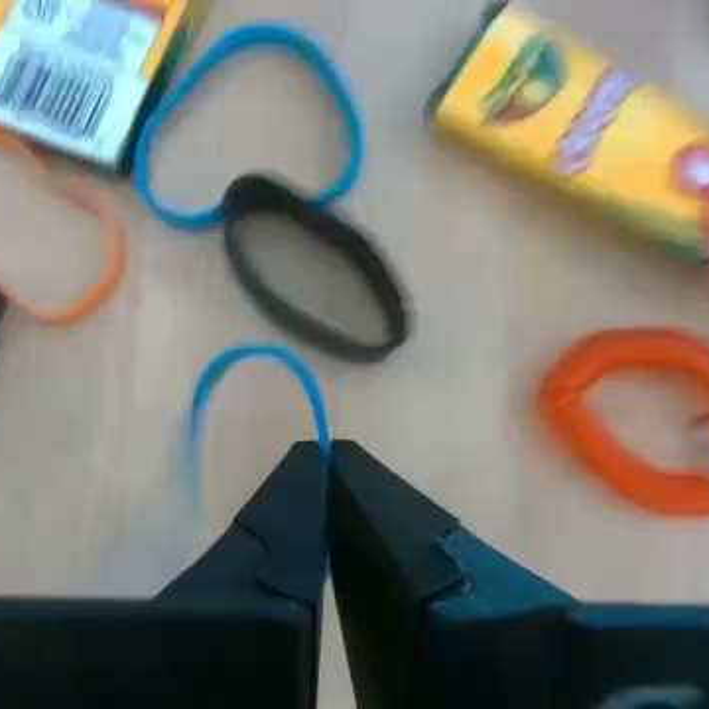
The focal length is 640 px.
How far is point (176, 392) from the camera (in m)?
0.158
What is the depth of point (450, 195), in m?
0.168
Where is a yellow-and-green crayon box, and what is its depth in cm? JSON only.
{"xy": [538, 101], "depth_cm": 15.5}
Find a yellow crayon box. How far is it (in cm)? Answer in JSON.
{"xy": [52, 67], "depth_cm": 16.1}
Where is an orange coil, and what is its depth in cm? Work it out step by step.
Position in the image: (682, 493)
Edge pixels: (665, 329), (665, 513)
Size in the image = 513 - 329 = 184 px
Physical size ≈ 4.4 cm
Depth = focal length · physical size / size in the image = 640 · 4.4 / 184 = 15.3 cm
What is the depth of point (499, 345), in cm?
16.1
